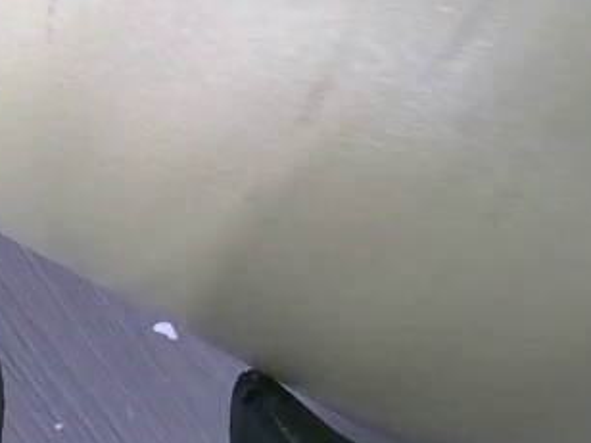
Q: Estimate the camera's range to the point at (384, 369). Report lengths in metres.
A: 0.114m
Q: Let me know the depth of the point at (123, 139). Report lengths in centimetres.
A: 11.0cm
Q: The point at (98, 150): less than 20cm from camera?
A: yes
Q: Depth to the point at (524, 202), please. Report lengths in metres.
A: 0.095m
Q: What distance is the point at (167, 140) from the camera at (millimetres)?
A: 108mm
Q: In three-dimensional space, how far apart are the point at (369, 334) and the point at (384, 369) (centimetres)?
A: 0.6cm
